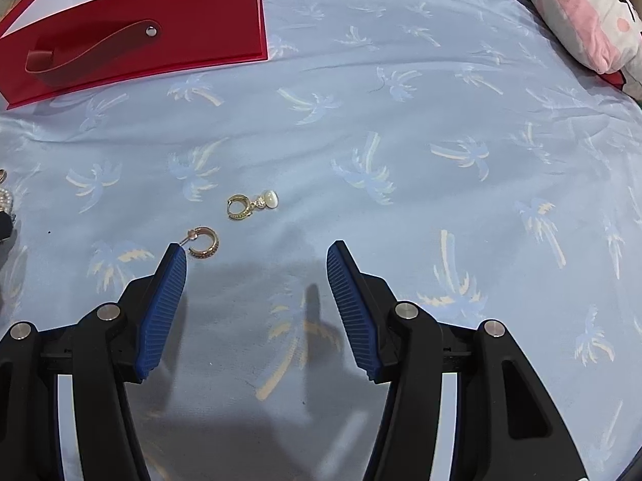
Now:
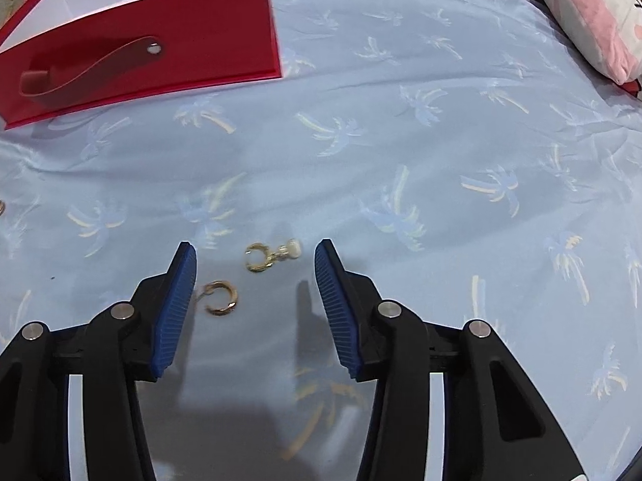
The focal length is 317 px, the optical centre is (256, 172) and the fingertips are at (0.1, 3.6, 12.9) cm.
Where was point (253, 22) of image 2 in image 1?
[241, 8]
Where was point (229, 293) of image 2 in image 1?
[211, 239]
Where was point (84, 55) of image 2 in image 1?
[86, 37]
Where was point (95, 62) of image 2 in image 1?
[96, 43]
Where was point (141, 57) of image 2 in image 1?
[139, 39]
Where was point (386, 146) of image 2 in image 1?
[360, 117]
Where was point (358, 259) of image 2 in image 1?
[330, 210]
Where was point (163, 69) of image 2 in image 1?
[158, 51]
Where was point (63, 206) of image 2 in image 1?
[62, 171]
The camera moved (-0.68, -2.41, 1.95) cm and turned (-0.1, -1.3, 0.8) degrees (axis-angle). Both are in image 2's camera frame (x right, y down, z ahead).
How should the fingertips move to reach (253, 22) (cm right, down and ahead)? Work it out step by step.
Same point in image 1: (241, 8)
Lens distortion: too large to triangulate
Depth by eye ≈ 21.7 cm
Right of the camera ≈ -0.3 cm
Down from the camera ≈ -11.1 cm
From the fingertips = (right, down, depth) - fingertips = (-0.3, -11.1, 21.7) - (0.1, 3.6, 12.9) = (-0.4, -14.7, 8.8) cm
Between the fingers? no
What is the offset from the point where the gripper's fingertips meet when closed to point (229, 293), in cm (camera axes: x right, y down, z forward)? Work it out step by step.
Same point in image 1: (211, 239)
Lens distortion: too large to triangulate
Depth by eye ≈ 14.8 cm
Right of the camera ≈ -1.3 cm
Down from the camera ≈ 6.0 cm
From the fingertips = (right, down, depth) - fingertips = (-1.3, 6.0, 14.8) - (0.1, 3.6, 12.9) = (-1.4, 2.4, 1.9) cm
Between the fingers? no
